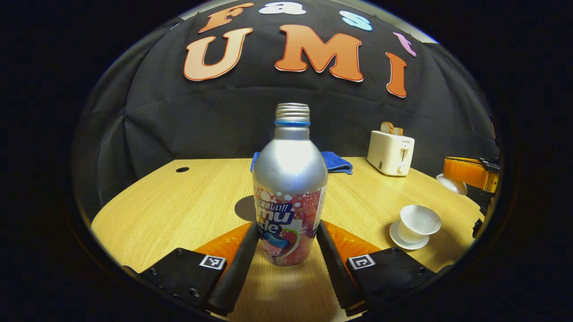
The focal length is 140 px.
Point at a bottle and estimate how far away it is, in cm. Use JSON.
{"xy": [289, 170], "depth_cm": 9.1}
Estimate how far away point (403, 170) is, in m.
0.388
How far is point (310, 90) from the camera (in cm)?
45.1
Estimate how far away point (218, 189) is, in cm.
32.6
